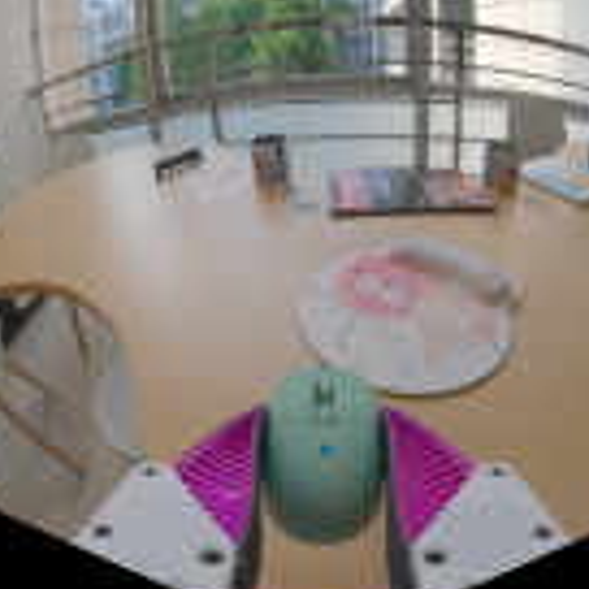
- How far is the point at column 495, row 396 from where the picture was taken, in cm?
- Around 29 centimetres
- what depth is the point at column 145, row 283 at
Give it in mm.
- Around 477 millimetres
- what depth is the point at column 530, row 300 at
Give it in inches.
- Around 15 inches
